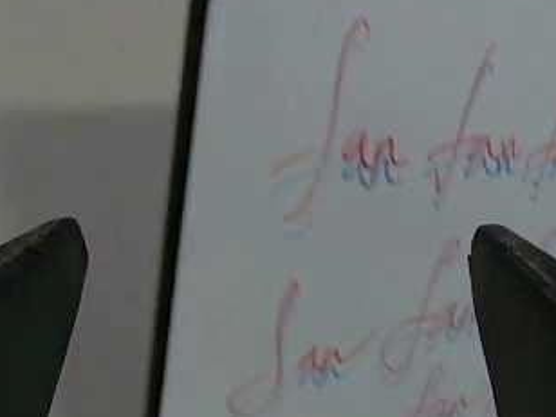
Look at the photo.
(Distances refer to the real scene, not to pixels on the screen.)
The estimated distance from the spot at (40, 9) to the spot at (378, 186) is 21.7 cm.
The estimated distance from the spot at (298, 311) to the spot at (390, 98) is 10.1 cm.
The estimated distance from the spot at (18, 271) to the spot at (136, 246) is 27.6 cm.
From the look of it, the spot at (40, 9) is 38.9 cm from the camera.
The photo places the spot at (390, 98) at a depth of 29.2 cm.
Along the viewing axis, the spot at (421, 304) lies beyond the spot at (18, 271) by 24.7 cm.
